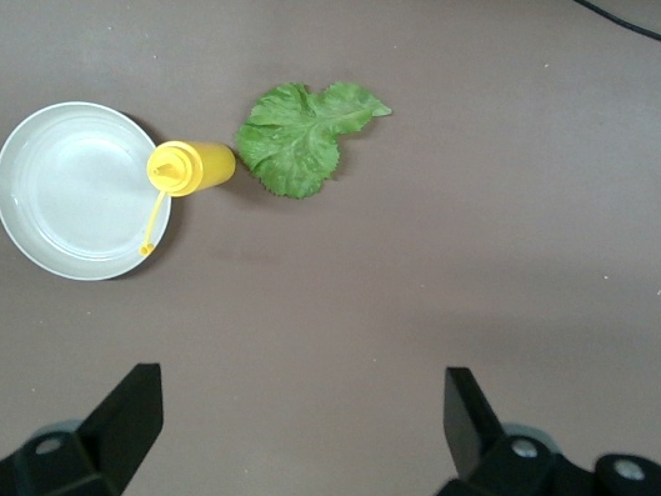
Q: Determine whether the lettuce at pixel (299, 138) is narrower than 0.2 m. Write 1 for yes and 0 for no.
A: 1
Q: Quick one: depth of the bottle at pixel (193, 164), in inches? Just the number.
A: 16.1
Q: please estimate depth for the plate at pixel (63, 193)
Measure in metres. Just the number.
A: 0.552
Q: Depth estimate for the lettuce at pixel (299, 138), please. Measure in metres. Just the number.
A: 0.533
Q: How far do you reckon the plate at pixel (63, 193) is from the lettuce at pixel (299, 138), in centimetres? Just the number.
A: 28.1
